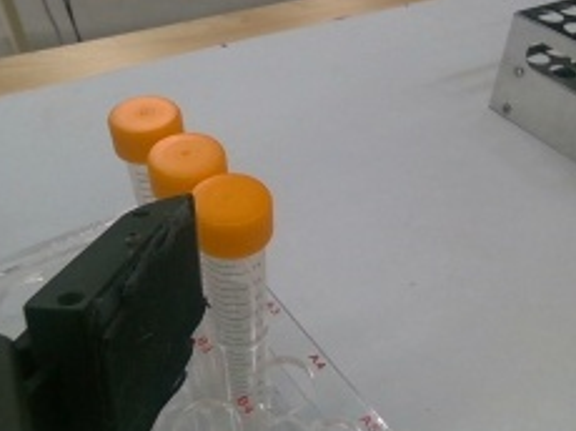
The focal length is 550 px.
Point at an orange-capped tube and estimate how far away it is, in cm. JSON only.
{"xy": [186, 156], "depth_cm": 14.5}
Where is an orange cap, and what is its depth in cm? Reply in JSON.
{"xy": [234, 201], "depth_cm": 13.3}
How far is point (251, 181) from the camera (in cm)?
13.8
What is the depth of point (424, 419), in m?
0.223
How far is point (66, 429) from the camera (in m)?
0.069
